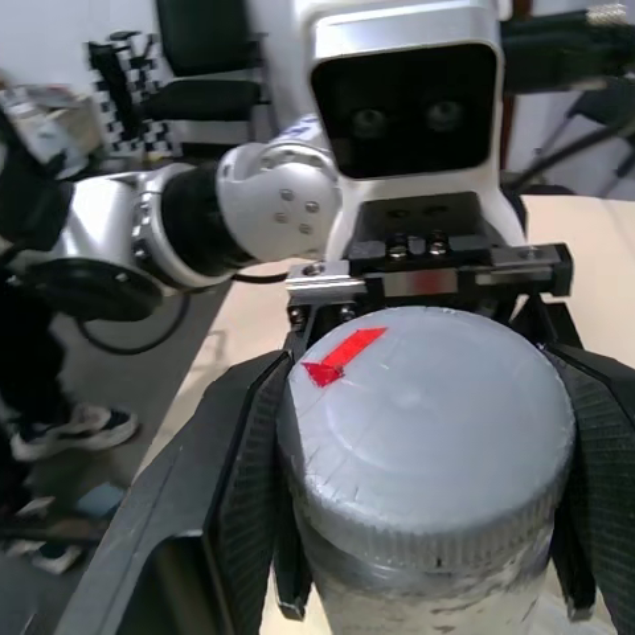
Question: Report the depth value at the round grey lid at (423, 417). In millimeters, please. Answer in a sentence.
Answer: In camera coordinates, the round grey lid at (423, 417) has a depth of 77 mm.

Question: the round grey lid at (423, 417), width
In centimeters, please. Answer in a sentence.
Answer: To grasp the round grey lid at (423, 417), the gripper must open about 4.2 cm.

